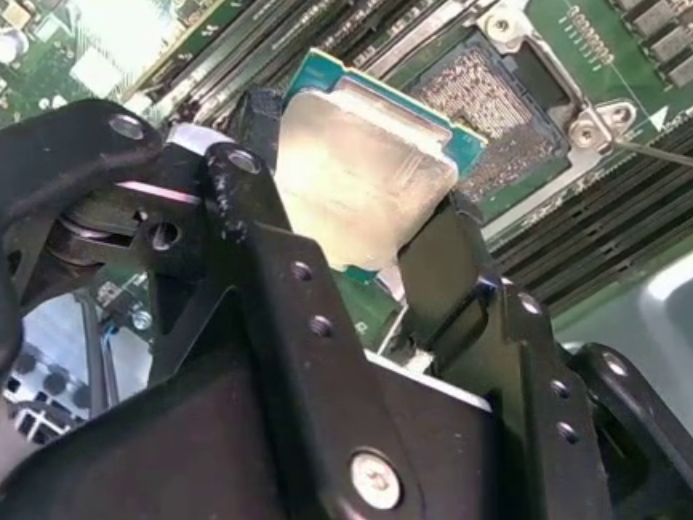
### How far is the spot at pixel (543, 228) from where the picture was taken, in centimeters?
approx. 22.4 centimeters

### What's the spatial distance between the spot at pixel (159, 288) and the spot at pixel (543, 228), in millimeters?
approx. 155 millimeters

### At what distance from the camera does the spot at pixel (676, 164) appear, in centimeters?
approx. 21.3 centimeters

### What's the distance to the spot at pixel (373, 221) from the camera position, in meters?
approx. 0.152 meters

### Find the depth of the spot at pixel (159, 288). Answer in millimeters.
approx. 107 millimeters

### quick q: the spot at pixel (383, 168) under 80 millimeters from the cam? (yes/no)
no

